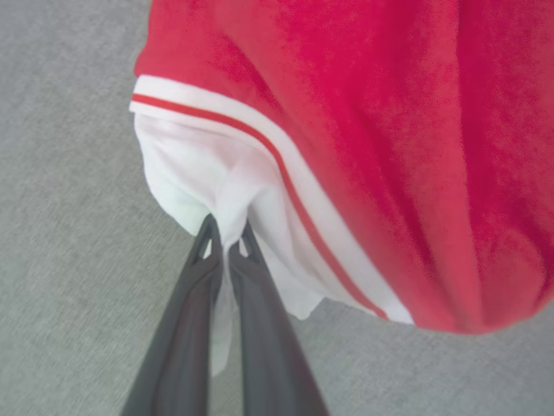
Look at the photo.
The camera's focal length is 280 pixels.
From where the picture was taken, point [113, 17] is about 137 mm away.
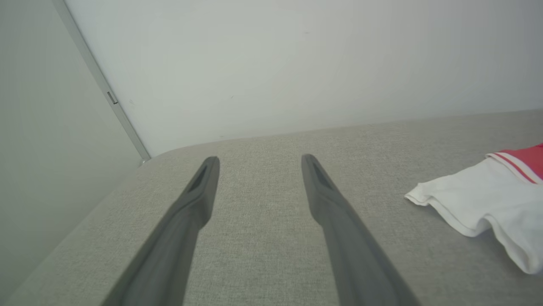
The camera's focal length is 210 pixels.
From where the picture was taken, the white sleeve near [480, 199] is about 178 mm away.
